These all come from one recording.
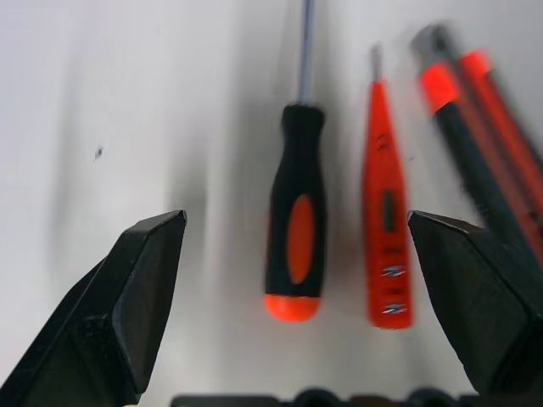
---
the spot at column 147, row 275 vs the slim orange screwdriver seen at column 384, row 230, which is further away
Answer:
the slim orange screwdriver seen at column 384, row 230
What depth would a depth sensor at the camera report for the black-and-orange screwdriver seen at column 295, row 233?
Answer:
0.123 m
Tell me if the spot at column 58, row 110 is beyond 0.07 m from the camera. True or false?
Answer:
true
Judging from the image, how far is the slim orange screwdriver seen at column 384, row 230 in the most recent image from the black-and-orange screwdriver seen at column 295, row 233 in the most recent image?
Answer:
0.034 m
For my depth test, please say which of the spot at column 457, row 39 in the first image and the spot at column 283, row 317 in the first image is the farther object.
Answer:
the spot at column 457, row 39 in the first image
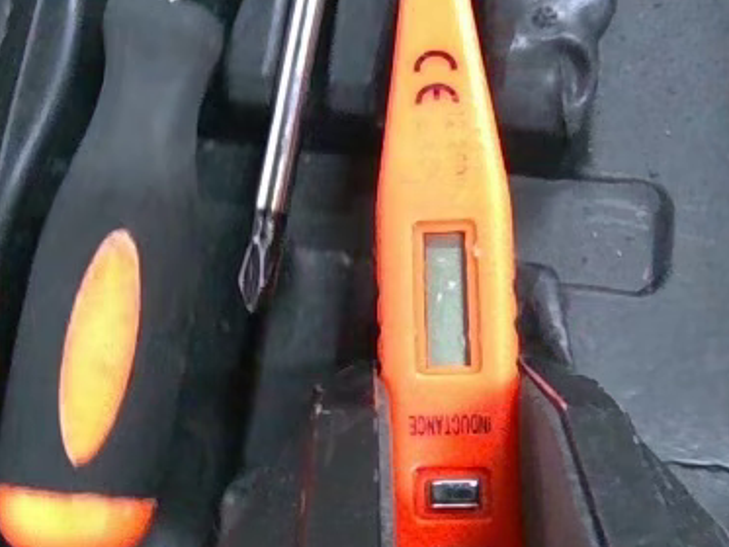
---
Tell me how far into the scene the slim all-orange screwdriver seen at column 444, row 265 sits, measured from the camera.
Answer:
0.088 m
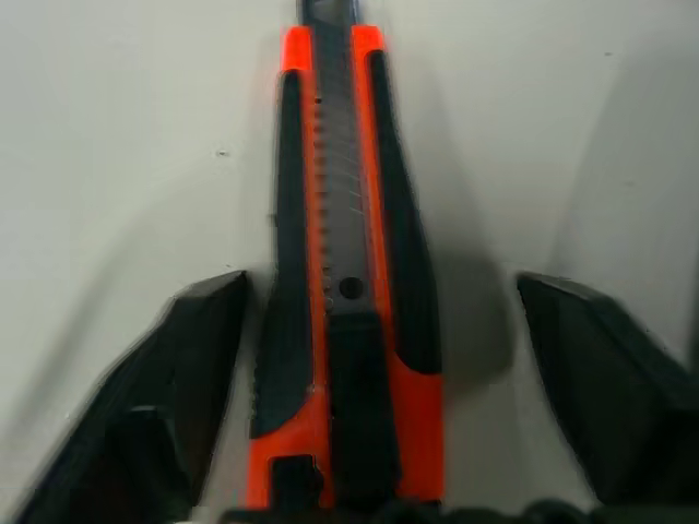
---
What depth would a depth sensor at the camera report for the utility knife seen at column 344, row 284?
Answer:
0.086 m
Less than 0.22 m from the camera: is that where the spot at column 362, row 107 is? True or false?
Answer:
true
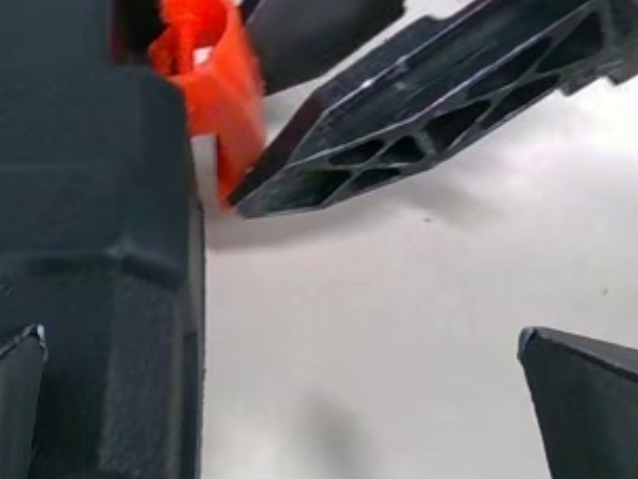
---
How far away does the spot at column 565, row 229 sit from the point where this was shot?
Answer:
0.202 m
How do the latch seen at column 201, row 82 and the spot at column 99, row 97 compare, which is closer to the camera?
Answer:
the spot at column 99, row 97
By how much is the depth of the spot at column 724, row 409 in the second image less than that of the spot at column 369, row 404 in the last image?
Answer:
0.054 m
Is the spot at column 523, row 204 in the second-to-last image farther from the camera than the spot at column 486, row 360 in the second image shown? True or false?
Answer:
true
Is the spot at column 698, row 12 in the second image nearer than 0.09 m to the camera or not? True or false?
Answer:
false
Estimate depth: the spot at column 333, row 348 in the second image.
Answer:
0.111 m
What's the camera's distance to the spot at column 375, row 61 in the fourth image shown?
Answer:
0.160 m
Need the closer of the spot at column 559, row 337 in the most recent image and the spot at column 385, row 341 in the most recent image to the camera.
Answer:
the spot at column 559, row 337 in the most recent image
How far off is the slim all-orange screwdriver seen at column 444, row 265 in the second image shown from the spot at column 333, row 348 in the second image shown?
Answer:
0.029 m
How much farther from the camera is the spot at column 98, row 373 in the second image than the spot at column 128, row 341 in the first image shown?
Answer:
0.039 m
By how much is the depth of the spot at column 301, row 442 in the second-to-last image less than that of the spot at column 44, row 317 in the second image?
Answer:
0.031 m
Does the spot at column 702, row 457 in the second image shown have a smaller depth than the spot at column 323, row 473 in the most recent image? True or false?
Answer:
true
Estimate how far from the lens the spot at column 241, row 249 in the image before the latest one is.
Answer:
0.101 m
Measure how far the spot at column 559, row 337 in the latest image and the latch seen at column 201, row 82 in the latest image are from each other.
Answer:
0.083 m
